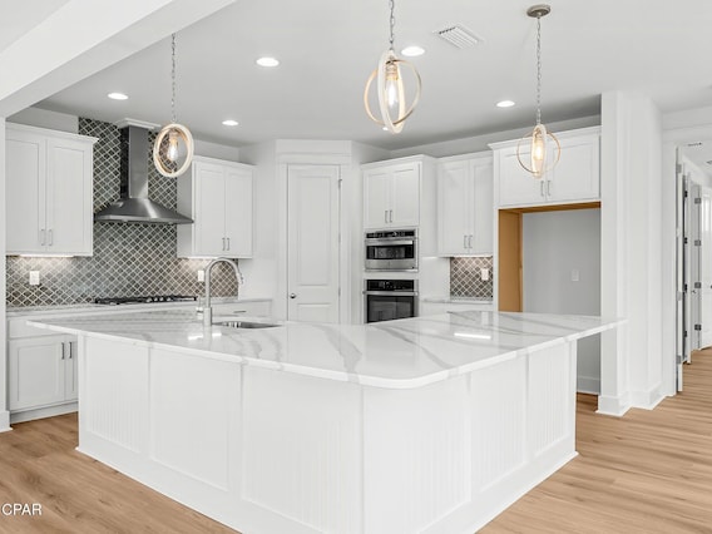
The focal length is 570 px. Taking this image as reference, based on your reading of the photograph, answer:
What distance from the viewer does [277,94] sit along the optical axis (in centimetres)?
473

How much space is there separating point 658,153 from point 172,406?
4692 millimetres

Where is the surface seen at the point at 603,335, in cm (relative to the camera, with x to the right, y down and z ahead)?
(209, 58, 485)

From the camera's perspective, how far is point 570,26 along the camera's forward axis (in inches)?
135

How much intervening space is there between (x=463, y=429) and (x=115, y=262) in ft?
13.7

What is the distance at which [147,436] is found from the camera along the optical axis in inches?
126

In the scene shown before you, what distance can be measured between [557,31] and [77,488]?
152 inches

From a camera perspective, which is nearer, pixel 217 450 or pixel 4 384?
pixel 217 450

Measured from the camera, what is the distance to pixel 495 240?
5.59 m

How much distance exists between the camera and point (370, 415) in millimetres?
2205

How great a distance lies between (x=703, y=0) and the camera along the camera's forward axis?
311cm

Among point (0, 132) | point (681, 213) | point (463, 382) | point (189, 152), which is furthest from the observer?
point (681, 213)

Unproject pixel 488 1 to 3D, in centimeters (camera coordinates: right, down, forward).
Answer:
(71, -143, 310)

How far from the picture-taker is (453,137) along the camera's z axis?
246 inches

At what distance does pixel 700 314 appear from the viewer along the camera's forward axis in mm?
8024

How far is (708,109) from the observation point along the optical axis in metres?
5.08

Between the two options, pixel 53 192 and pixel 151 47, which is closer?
pixel 151 47

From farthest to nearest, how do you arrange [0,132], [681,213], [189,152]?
[681,213] > [0,132] > [189,152]

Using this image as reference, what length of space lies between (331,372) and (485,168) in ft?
14.4

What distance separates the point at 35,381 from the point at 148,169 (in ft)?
7.51

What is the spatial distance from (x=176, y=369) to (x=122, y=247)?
9.95ft

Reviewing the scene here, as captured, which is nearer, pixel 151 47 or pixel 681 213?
pixel 151 47

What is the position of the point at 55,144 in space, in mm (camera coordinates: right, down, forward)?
(-2558, -1041, 4866)
